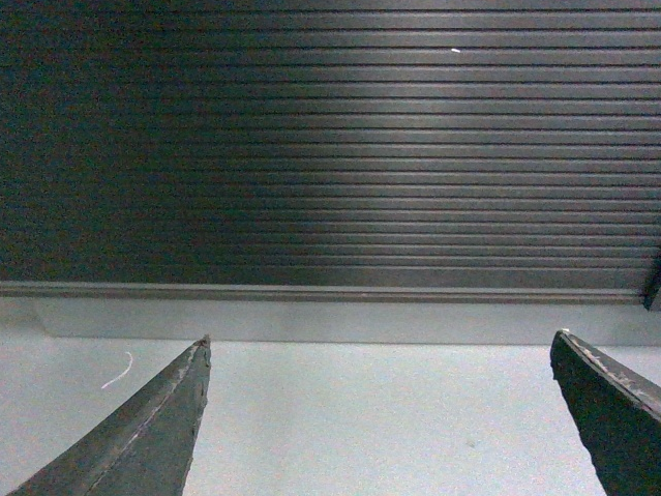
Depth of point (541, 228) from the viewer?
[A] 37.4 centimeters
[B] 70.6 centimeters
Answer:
[B]
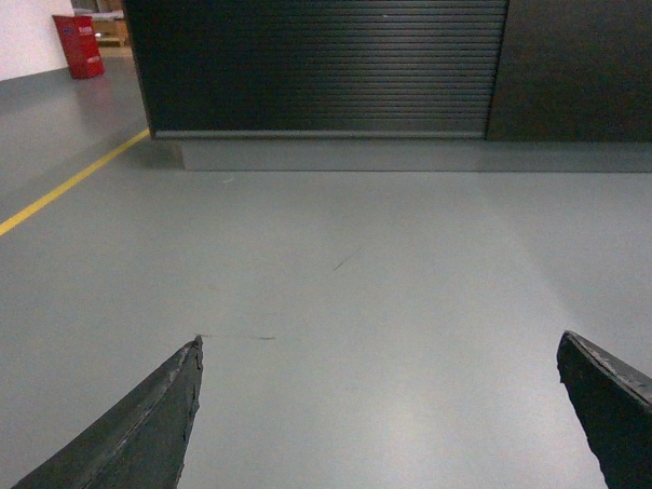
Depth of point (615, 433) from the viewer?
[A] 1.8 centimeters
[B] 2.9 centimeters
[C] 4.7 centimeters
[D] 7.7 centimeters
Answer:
[D]
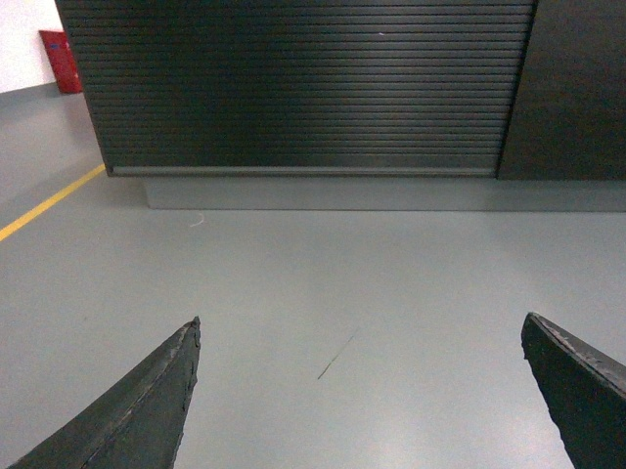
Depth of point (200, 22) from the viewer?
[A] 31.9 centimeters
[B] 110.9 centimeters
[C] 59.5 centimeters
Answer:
[B]
